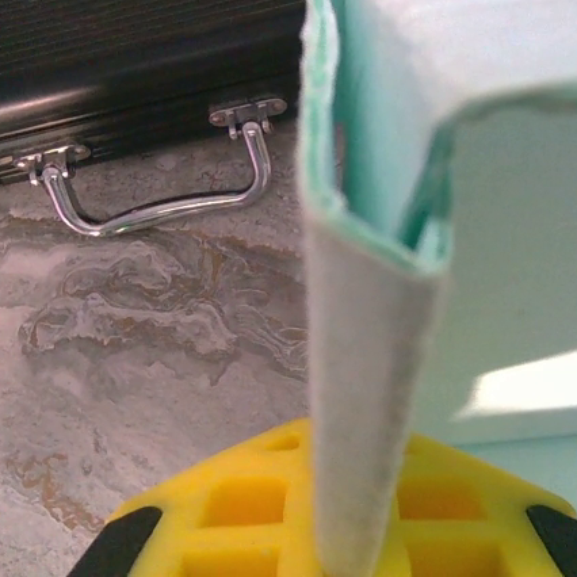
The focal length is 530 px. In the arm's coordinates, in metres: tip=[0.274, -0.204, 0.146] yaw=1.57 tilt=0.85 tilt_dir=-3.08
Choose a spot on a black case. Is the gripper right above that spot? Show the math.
Black case: at (96, 42)
Going straight down, the gripper lands at: (365, 465)
Error right in the picture ≈ -0.106 m
Error up in the picture ≈ 0.164 m
Picture right, in the arm's axes = (cos(yaw), sin(yaw)) = (cos(1.57), sin(1.57)) = (0.001, 1.000)
Picture up, in the arm's axes = (-sin(yaw), cos(yaw)) = (-1.000, 0.001)
Move = error right × picture right + error up × picture up = -0.106 × (0.001, 1.000) + 0.164 × (-1.000, 0.001) = (-0.164, -0.106) m
New position = tip + move = (0.274, -0.204) + (-0.164, -0.106) = (0.110, -0.310) m
Length of the move = √((-0.164)² + (-0.106)²) = 0.195 m
Lined up (within 0.02 m)? 0.195 ≥ 0.02, so no
